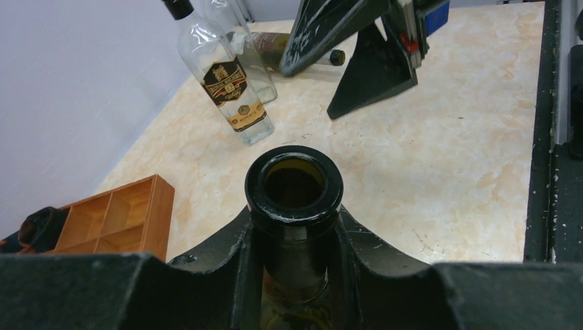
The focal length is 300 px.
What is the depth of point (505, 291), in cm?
3.2
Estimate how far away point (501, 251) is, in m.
0.31
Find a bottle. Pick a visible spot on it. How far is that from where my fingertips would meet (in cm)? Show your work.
Where the fingertips would meet: at (296, 203), depth ≈ 14.9 cm
Bottle: at (205, 51), depth ≈ 38.6 cm
Forward = object depth - fingertip depth = 38.6 - 14.9 = 23.7 cm
Right of the fingertips ≈ -11.9 cm
Down from the fingertips ≈ -16.8 cm
Distance = sqrt(forward^2 + right^2 + down^2) = sqrt(23.7^2 + (-11.9)^2 + (-16.8)^2) = 31.4 cm
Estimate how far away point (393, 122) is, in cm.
45.5
